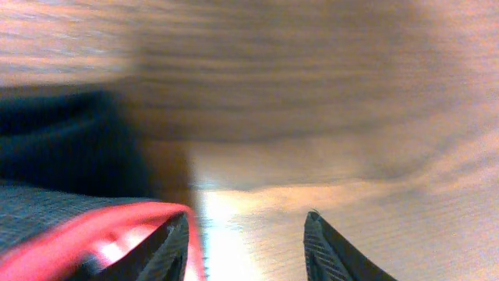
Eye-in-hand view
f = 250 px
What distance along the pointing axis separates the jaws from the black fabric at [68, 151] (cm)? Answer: 2.7cm.
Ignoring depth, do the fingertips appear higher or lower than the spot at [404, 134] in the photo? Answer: Lower.
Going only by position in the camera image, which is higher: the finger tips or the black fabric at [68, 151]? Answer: The black fabric at [68, 151].
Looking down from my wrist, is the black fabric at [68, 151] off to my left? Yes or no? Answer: Yes.
